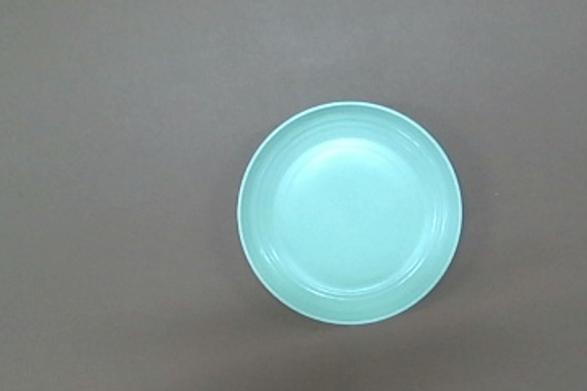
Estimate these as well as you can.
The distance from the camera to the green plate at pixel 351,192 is 571 mm.
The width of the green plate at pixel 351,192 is 196 mm.
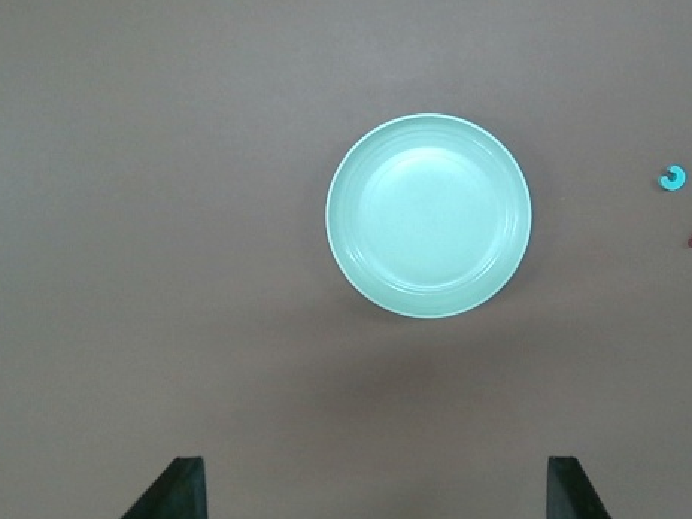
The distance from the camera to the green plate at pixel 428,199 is 573 mm.
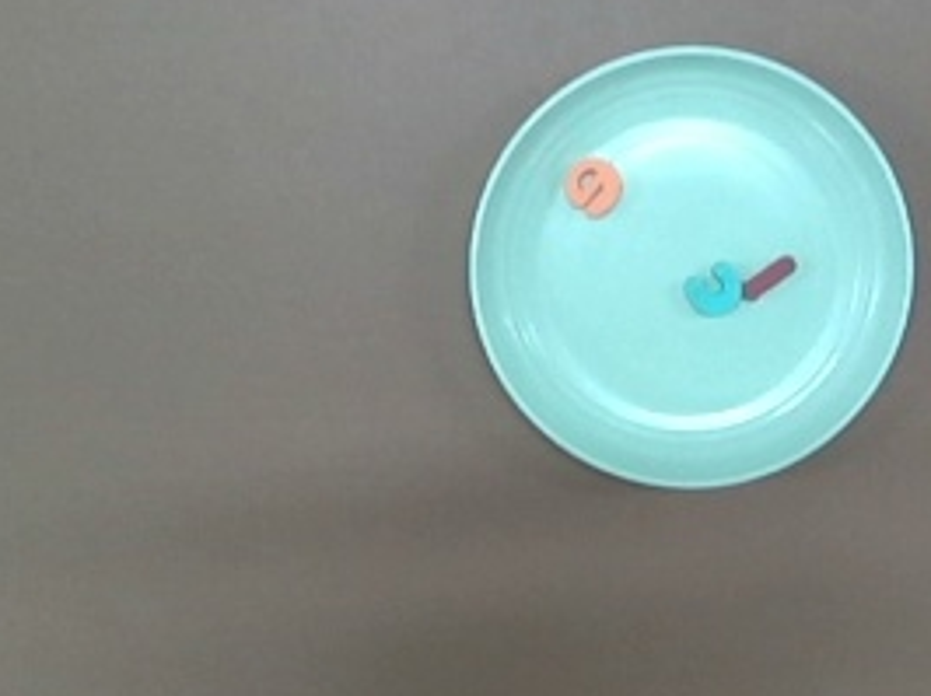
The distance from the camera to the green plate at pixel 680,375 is 628 mm.
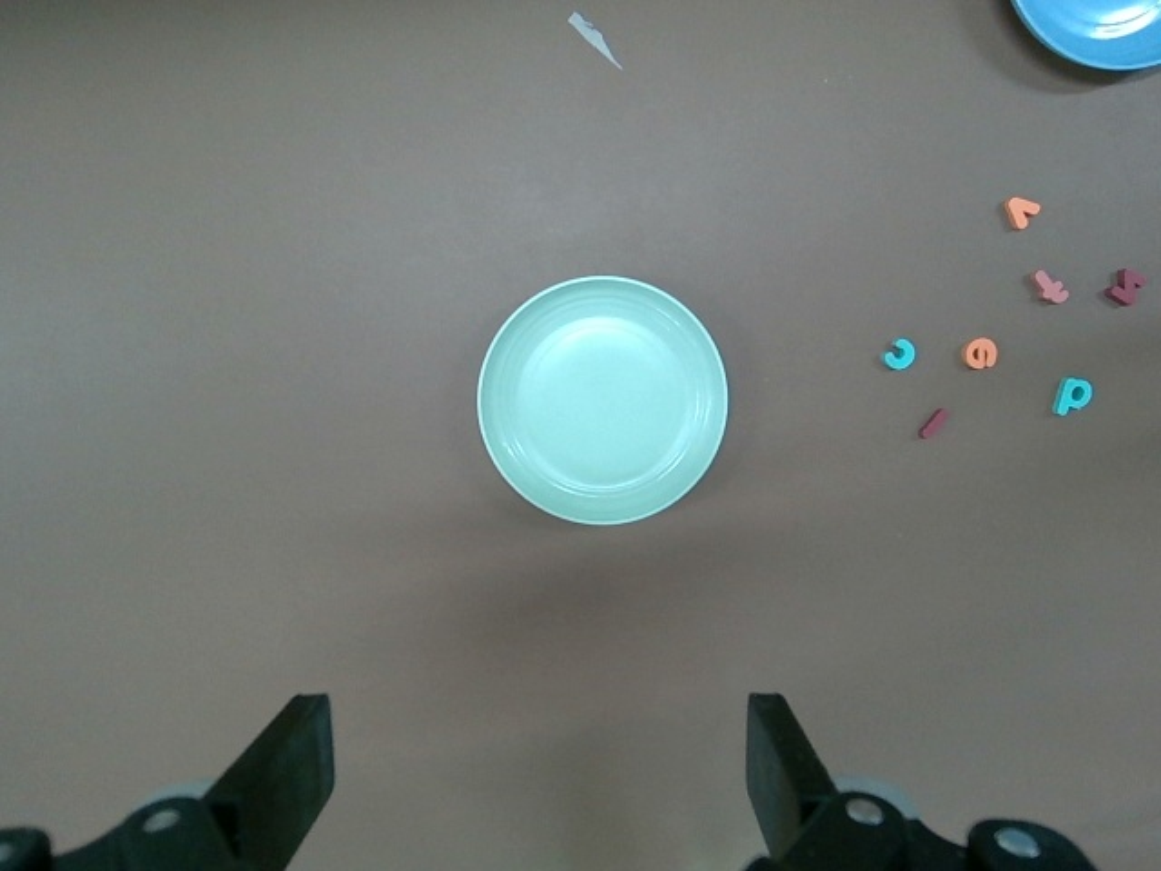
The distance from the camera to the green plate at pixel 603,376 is 572 mm.
